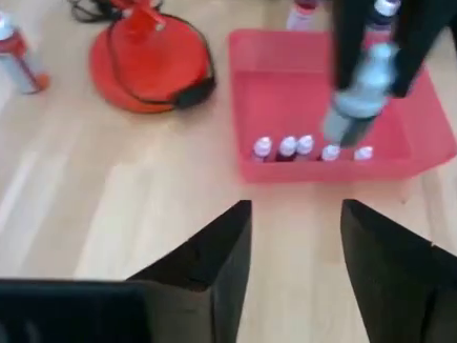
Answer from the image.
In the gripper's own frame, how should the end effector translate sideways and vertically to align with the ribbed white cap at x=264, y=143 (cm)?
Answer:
left 0.6 / down 5.9
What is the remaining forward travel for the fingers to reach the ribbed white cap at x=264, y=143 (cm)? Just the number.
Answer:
26.3
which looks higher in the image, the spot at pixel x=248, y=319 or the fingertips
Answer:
the fingertips
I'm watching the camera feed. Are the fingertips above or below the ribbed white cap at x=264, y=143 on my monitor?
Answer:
below
